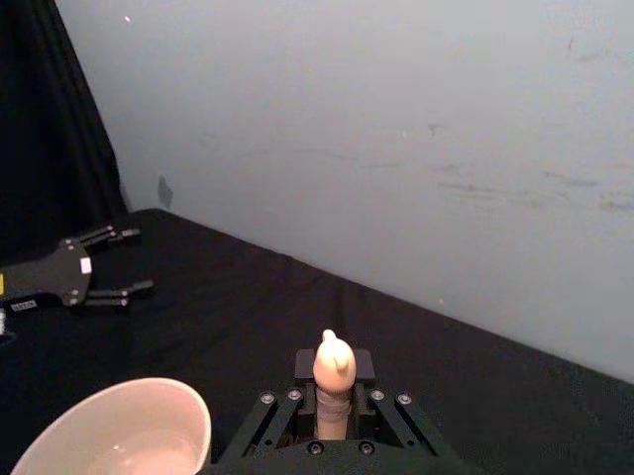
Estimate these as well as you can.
> The spot at pixel x=389, y=156 is how far from the camera, in metres? Leave out the unit.
0.430
> The spot at pixel x=577, y=362 is how far from the camera, in metres? Leave out the unit.
0.385
> The spot at pixel x=257, y=215 is how far from the camera, in metres? Leave out the unit.
0.643
> The spot at pixel x=119, y=446 is how far from the camera, in metres? Leave out the unit.
0.315
> The spot at pixel x=393, y=147 is how far from the camera, in metres? Leave out the unit.
0.422
